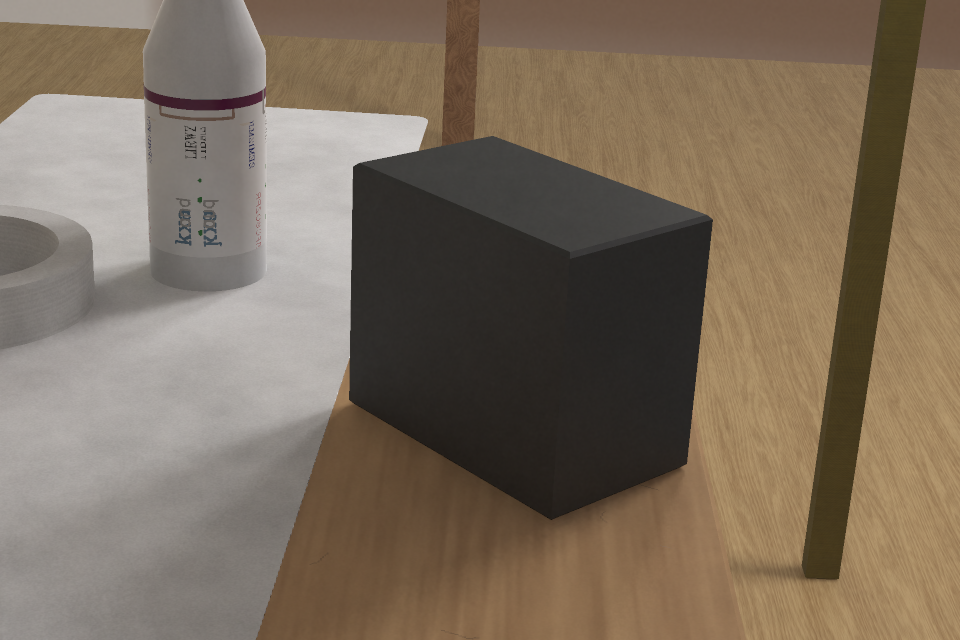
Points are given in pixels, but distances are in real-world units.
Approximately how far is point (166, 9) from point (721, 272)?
283.1cm

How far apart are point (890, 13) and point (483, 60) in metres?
3.07

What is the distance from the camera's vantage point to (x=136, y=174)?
0.81 m

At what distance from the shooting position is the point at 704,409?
279.6 cm

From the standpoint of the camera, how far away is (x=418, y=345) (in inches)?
21.57

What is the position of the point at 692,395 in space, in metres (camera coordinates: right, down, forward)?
(0.070, 0.025, 0.543)

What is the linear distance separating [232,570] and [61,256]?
20.9 cm

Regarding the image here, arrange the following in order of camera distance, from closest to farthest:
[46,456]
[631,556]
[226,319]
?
1. [631,556]
2. [46,456]
3. [226,319]

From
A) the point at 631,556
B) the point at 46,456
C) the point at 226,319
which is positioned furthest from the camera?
the point at 226,319

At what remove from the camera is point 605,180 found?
1.796 feet

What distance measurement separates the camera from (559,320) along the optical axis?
49.1cm

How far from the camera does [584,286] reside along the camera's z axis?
49.0 cm

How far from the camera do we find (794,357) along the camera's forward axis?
3018 mm

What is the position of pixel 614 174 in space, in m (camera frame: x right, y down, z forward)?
(0.327, -0.354, 3.996)

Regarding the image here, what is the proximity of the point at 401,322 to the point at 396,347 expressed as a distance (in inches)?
0.40

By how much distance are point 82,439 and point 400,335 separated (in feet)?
0.37

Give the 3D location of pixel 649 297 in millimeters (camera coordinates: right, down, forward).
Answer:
(53, -7, 512)

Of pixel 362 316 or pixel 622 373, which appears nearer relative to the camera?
pixel 622 373

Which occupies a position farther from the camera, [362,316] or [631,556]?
[362,316]

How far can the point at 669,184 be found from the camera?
155.23 inches

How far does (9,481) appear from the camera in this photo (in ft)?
1.72

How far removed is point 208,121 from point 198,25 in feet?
0.12
